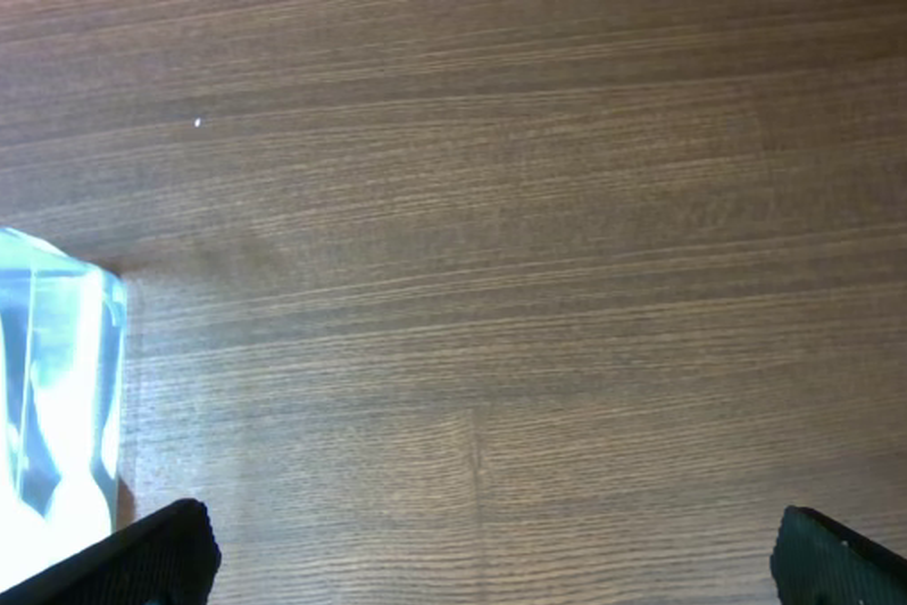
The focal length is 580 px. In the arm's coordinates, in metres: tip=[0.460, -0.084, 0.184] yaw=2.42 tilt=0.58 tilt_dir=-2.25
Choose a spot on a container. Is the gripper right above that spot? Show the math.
Container: at (24, 304)
Going straight down, the gripper lands at: (506, 448)
Error right in the picture ≈ -0.258 m
Error up in the picture ≈ 0.072 m
Picture right, in the arm's axes = (cos(yaw), sin(yaw)) = (cos(2.42), sin(2.42)) = (-0.751, 0.661)
Picture up, in the arm's axes = (-sin(yaw), cos(yaw)) = (-0.661, -0.751)
Move = error right × picture right + error up × picture up = -0.258 × (-0.751, 0.661) + 0.072 × (-0.661, -0.751) = (0.146, -0.225) m
New position = tip + move = (0.460, -0.084) + (0.146, -0.225) = (0.606, -0.309) m
Distance to move = √(0.146² + (-0.225)²) = 0.268 m
Lined up (within 0.02 m)? 0.268 ≥ 0.02, so no
